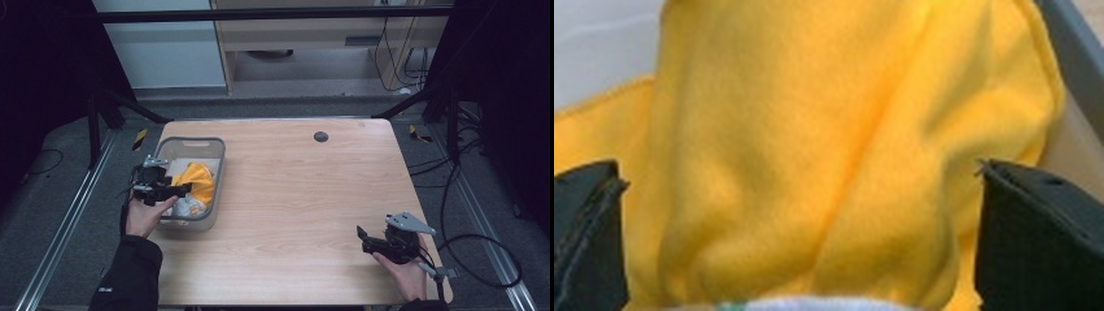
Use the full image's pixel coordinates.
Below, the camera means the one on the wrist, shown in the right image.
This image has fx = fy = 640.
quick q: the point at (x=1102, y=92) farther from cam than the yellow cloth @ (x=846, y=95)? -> yes
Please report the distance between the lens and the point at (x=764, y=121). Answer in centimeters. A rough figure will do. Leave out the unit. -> 11
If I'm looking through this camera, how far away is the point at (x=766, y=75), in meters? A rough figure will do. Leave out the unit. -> 0.11
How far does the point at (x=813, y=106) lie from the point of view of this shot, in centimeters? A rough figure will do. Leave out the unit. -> 11
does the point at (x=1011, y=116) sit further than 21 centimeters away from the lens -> no
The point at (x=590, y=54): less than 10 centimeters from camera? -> no
